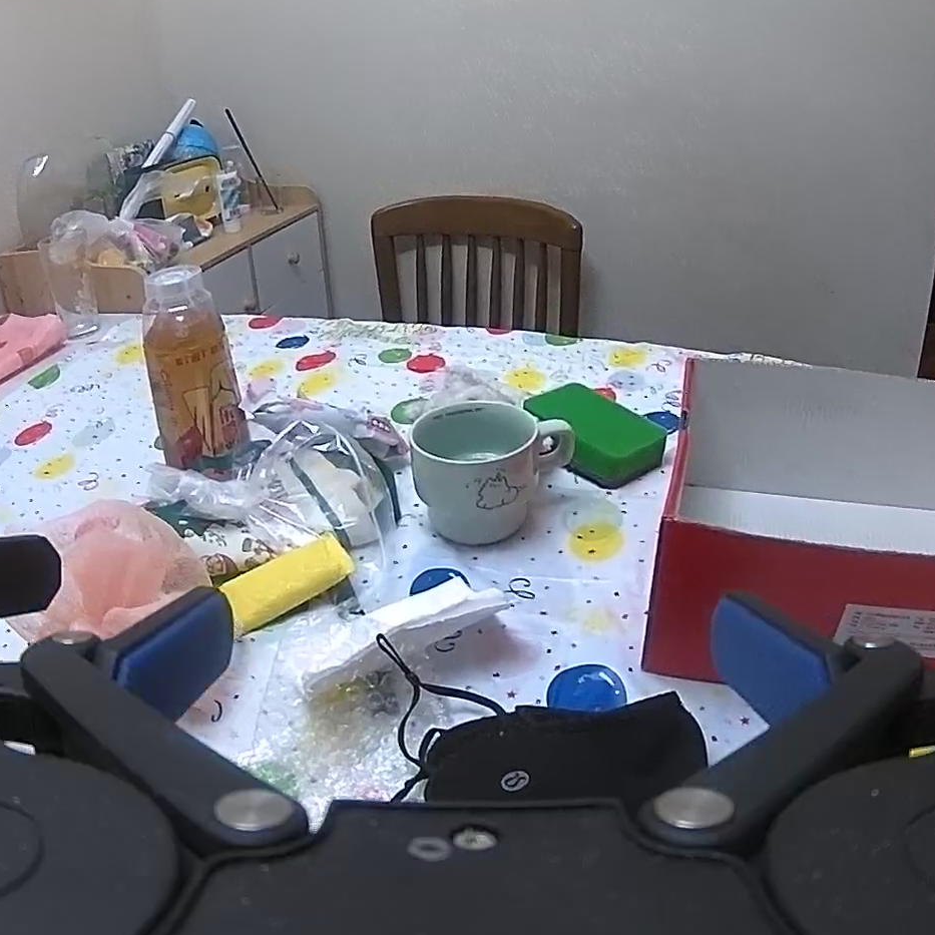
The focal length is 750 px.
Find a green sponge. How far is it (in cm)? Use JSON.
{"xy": [618, 445], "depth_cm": 54.7}
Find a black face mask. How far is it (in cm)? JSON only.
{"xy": [634, 753], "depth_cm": 32.2}
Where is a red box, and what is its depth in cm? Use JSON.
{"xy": [924, 513], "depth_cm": 48.7}
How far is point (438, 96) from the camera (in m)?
1.339
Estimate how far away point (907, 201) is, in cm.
119.8
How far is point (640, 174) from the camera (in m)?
1.319
